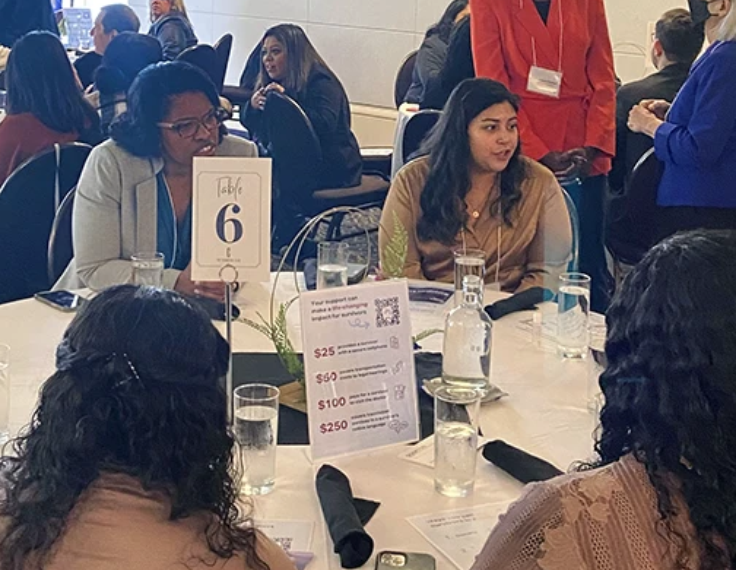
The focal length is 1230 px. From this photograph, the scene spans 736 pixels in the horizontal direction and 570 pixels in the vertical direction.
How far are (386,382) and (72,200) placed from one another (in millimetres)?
1416

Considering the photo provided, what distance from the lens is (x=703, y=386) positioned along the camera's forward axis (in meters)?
1.23

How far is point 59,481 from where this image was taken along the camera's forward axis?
4.03 feet

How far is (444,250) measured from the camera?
3073 mm

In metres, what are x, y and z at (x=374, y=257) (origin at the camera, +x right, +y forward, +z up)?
(0.02, 3.03, 0.07)

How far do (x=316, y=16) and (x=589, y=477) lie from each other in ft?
22.9

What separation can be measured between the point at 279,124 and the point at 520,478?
318 centimetres

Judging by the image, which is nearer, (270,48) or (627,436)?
(627,436)

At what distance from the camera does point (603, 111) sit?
13.4 ft

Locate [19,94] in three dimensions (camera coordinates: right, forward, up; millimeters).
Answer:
(-1098, 3845, 600)

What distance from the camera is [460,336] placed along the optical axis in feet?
7.25

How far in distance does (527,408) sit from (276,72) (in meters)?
3.42

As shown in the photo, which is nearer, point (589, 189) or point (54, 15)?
point (589, 189)

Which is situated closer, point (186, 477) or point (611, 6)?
point (186, 477)

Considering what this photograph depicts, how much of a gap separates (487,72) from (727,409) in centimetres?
277

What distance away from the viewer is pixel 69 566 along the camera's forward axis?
1.20 metres

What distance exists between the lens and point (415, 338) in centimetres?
243

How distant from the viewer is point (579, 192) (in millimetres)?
4250

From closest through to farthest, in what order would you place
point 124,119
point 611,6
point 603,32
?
point 124,119 → point 603,32 → point 611,6

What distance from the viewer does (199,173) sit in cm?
194

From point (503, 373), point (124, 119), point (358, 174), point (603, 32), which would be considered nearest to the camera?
point (503, 373)

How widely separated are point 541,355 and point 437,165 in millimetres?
790

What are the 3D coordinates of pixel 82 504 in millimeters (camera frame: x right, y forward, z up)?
(-284, 1232, -218)
